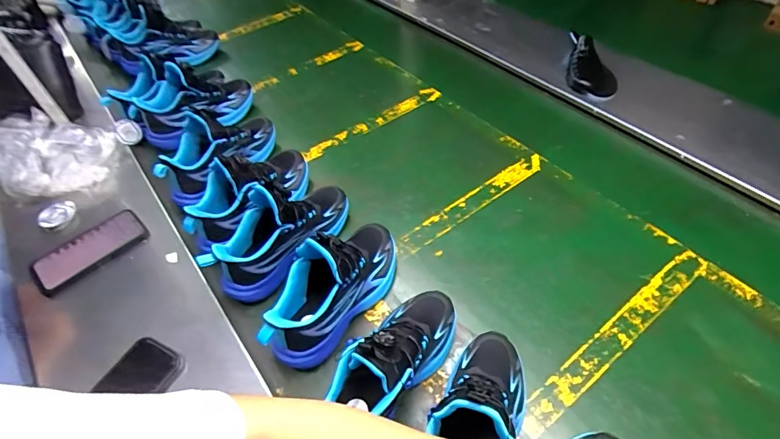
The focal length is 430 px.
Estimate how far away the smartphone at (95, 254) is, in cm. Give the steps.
Opposite edges: (36, 282), (139, 219)
Physical span across the view ≈ 19.5 cm
Apparent span = sqrt((139 - 36)^2 + (282 - 219)^2) = 121 px
Distance from the camera = focal length * physical span / apparent span = 430 * 19.5 / 121 = 69.3 cm
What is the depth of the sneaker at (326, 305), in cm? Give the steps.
Opposite edges: (385, 227), (271, 350)
Physical span across the view ≈ 23.1 cm
Apparent span = sqrt((385 - 271)^2 + (350 - 227)^2) = 168 px
Distance from the camera = focal length * physical span / apparent span = 430 * 23.1 / 168 = 59.1 cm
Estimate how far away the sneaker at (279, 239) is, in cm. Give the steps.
Opposite edges: (224, 293), (341, 188)
Physical span across the view ≈ 23.9 cm
Apparent span = sqrt((341 - 224)^2 + (293 - 188)^2) = 157 px
Distance from the camera = focal length * physical span / apparent span = 430 * 23.9 / 157 = 65.5 cm
